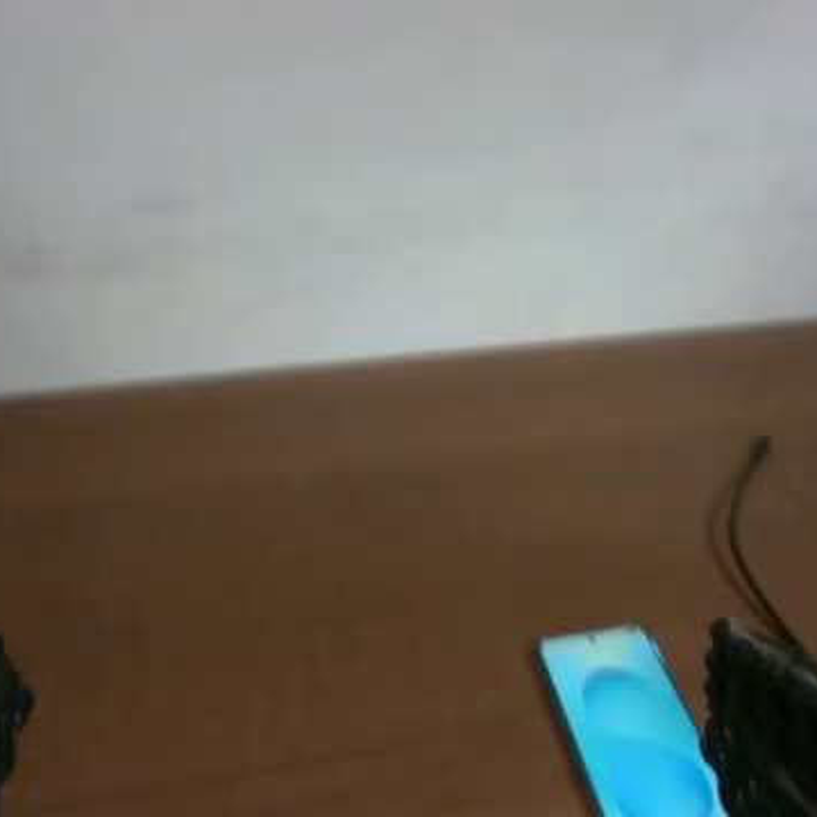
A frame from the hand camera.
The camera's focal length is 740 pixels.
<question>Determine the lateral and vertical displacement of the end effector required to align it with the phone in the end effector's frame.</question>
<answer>right by 14.4 centimeters, down by 26.1 centimeters</answer>
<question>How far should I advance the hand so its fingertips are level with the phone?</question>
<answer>~22.1 centimeters</answer>
